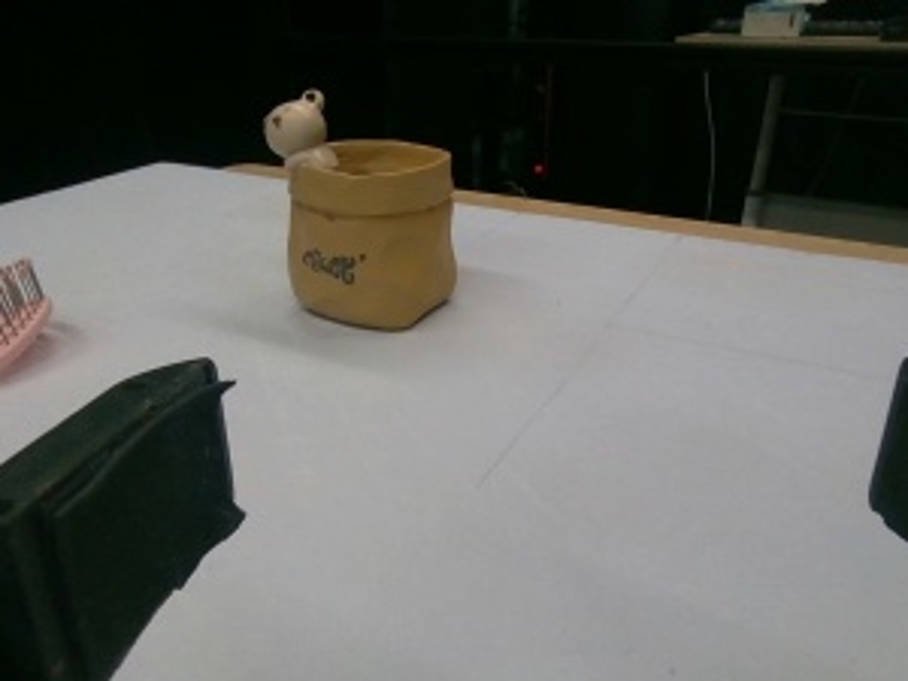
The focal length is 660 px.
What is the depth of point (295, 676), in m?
0.161
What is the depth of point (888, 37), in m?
1.122
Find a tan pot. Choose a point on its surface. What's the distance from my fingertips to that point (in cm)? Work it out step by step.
Where the fingertips would meet: pixel (547, 401), depth ≈ 11.2 cm
Tan pot: pixel (370, 240), depth ≈ 30.0 cm
Forward = object depth − fingertip depth = 30.0 − 11.2 = 18.8 cm
Right of the fingertips ≈ -6.5 cm
Down from the fingertips ≈ -6.2 cm
Total distance = √(forward² + right² + down²) = √(18.8² + (-6.5)² + (-6.2)²) = 20.8 cm
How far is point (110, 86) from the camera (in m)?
1.293
